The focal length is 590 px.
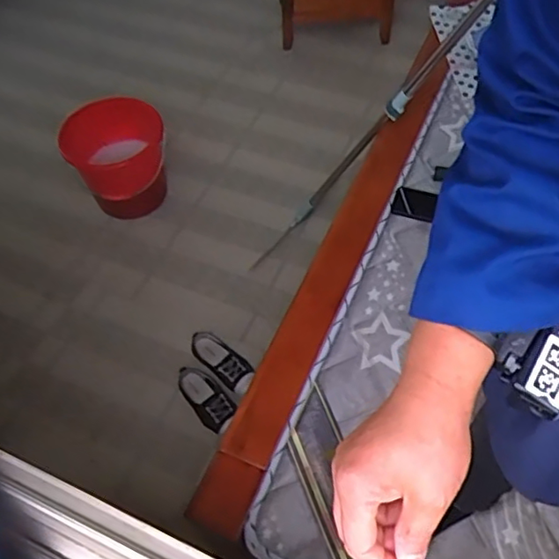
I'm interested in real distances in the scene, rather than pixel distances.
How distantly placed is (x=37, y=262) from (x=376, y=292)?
1.115 metres

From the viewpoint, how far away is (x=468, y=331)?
1.084 feet

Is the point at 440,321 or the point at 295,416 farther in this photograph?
the point at 295,416

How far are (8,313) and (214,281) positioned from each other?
0.583 meters

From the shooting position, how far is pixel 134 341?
1.639 metres

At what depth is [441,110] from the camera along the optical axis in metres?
1.439

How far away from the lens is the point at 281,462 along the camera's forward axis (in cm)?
98.6

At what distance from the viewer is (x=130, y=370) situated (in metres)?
1.589

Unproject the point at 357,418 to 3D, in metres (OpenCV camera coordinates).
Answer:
(0.138, 0.245, 1.039)

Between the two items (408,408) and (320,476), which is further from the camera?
(320,476)

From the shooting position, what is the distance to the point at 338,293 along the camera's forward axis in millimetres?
1163

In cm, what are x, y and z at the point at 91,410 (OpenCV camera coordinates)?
(-48.7, 33.9, 152.6)

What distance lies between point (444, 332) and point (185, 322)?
1.386 m

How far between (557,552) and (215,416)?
81.4cm

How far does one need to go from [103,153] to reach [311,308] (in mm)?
1105

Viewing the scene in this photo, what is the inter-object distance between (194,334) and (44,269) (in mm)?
531

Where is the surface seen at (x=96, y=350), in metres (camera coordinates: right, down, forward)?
(-0.500, 0.195, 1.611)

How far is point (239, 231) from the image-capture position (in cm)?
184.6

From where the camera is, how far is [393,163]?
136.0 cm

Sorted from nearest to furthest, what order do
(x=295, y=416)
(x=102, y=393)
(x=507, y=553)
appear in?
(x=507, y=553) < (x=295, y=416) < (x=102, y=393)

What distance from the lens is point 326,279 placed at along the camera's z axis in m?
1.195

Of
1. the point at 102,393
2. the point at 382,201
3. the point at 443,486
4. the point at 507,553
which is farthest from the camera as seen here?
the point at 102,393

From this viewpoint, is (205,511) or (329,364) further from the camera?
(329,364)
